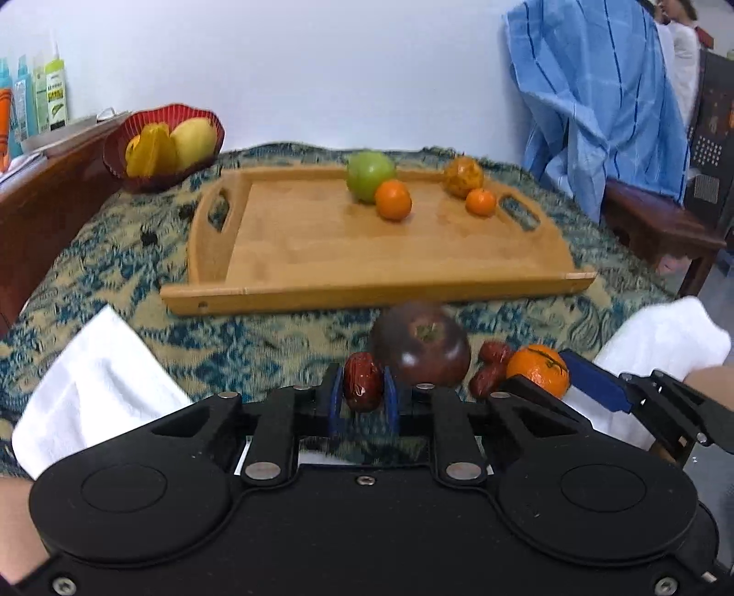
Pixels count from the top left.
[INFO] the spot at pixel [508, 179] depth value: 23.8 inches
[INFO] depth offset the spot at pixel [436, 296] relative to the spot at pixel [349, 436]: 3.2 inches
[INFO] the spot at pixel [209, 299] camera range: 8.9 inches
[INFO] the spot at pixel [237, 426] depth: 3.4 inches
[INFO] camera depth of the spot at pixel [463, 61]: 26.3 inches
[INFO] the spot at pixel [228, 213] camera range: 13.3 inches
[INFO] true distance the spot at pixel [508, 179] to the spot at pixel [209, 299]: 23.2 inches
